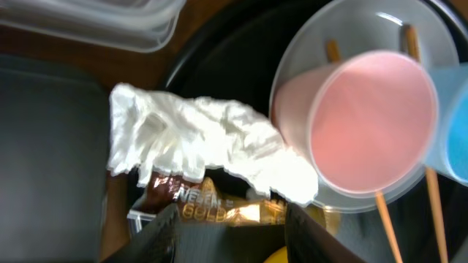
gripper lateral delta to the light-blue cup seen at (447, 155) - 128 millimeters to the right
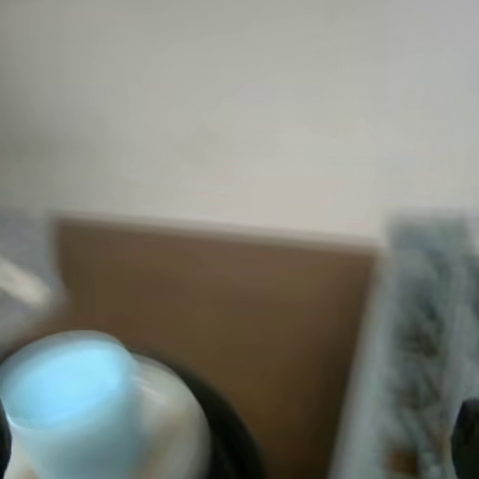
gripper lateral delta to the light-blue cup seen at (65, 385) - 109 millimeters to the left
